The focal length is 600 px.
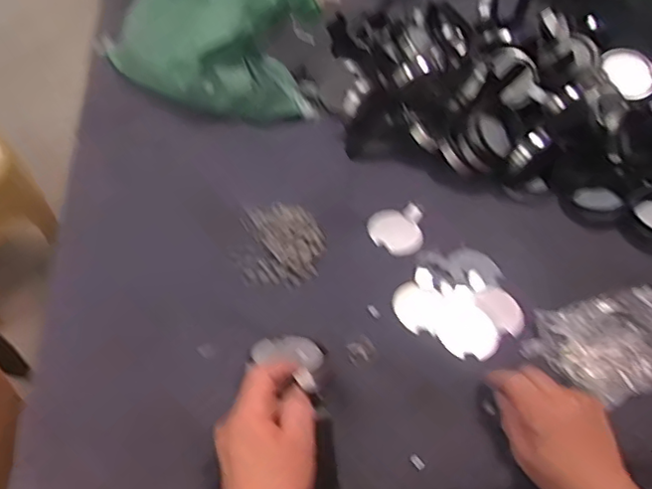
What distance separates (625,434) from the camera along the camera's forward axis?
1.674ft

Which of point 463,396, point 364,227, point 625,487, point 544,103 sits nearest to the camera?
point 625,487

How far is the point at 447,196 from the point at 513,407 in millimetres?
293

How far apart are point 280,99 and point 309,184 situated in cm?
13.7

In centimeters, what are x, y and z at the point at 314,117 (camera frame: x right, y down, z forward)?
(-1.5, -16.5, 77.9)

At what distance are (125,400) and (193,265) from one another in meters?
0.15

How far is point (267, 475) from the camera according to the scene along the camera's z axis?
1.284ft

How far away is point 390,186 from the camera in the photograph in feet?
2.31

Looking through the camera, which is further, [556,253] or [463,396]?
[556,253]

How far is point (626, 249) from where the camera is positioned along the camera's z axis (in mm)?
676

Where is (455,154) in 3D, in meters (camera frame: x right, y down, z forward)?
(0.153, -0.106, 0.705)

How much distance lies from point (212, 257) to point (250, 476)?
0.832ft

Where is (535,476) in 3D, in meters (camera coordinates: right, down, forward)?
(0.163, 0.181, 0.467)

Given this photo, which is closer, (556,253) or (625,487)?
(625,487)

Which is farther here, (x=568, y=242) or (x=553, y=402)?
(x=568, y=242)

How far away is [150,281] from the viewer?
1.821ft

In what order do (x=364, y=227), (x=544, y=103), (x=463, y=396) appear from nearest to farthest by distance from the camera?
(x=463, y=396) < (x=364, y=227) < (x=544, y=103)

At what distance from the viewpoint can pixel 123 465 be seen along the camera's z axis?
45.5 centimetres

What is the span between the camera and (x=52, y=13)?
1.83m

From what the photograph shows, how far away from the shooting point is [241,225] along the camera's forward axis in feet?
2.06

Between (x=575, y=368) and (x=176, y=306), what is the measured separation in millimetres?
370

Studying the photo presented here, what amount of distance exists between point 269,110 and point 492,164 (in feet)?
0.91

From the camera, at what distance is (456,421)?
0.51 meters
